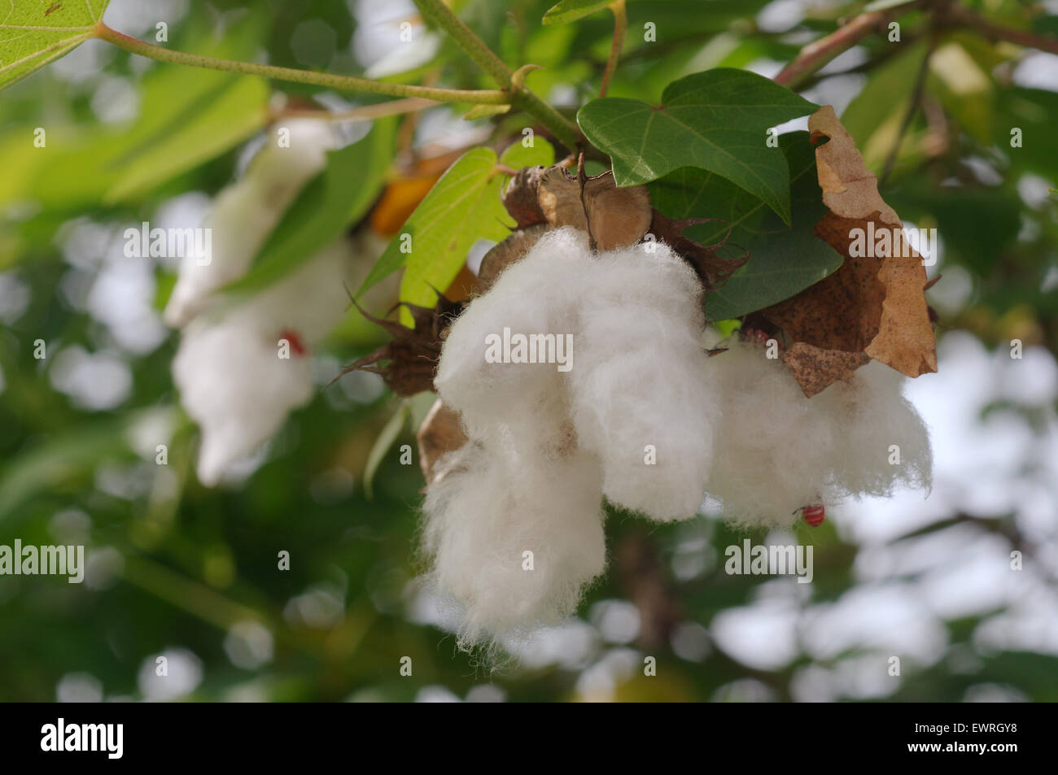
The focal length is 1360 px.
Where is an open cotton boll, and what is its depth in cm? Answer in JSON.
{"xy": [645, 381], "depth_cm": 21.3}
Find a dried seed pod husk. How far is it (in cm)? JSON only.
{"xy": [409, 348], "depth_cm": 25.9}
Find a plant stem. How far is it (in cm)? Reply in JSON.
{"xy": [297, 75], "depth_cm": 23.3}
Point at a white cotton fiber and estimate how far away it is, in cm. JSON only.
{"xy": [567, 425], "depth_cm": 23.3}
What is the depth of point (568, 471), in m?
0.236
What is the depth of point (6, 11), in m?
0.239
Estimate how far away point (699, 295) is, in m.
0.232
